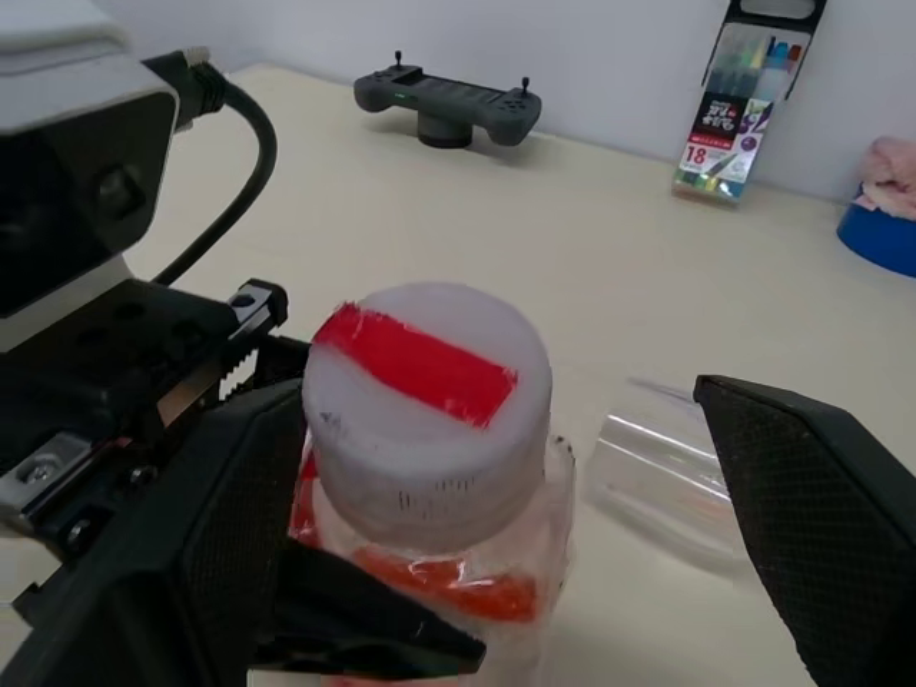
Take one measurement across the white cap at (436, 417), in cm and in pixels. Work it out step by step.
Physical size ≈ 3.8 cm
Opposite edges: (308, 417), (548, 417)
Size in the image = 548 − 308 = 240 px
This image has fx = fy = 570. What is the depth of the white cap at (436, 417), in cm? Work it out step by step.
Distance from the camera = focal length × physical size ÷ size in the image = 570 × 3.8 ÷ 240 = 9.0 cm
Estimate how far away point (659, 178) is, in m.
0.617
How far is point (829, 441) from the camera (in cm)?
7.0
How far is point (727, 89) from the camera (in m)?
0.541
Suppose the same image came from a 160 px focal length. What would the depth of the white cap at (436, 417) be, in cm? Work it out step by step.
Distance from the camera = focal length × physical size ÷ size in the image = 160 × 3.8 ÷ 240 = 2.5 cm
